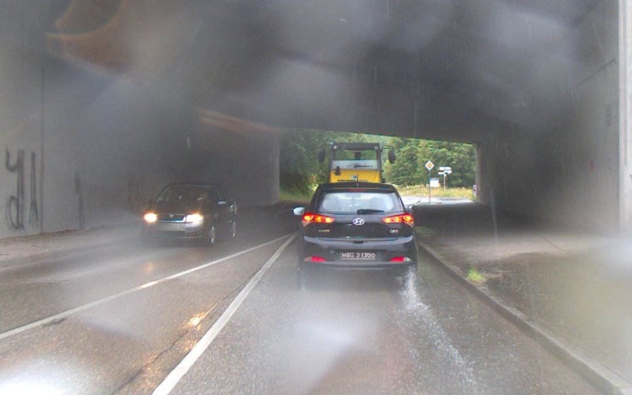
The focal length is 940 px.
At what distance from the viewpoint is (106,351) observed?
8476 mm

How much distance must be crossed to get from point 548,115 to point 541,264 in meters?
18.4

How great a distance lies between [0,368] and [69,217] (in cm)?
1848

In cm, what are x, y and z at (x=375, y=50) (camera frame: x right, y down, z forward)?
(228, -541, 3620)

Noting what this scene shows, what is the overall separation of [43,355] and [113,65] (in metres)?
22.0

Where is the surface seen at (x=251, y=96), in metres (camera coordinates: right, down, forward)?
(-3.46, -5.19, 51.17)

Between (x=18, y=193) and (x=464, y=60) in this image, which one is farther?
(x=464, y=60)

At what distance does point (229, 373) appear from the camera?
24.4ft

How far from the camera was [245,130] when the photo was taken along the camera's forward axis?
5146 centimetres

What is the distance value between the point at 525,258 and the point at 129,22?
2055 centimetres

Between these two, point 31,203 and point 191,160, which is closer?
point 31,203

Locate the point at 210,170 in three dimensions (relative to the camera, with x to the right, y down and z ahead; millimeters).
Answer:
(-4734, -1161, 42753)

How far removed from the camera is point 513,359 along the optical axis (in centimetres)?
783

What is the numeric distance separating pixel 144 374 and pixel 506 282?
255 inches

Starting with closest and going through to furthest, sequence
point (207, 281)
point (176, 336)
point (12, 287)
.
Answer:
point (176, 336), point (12, 287), point (207, 281)

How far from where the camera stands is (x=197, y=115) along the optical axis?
40.5m

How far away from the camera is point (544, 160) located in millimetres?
34013

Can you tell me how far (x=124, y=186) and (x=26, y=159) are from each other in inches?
298

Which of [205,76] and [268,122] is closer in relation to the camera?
[205,76]

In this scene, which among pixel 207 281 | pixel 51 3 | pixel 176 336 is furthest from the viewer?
pixel 51 3

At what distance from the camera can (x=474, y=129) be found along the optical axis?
6291cm

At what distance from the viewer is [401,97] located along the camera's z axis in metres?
49.9

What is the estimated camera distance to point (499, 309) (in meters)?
10.9
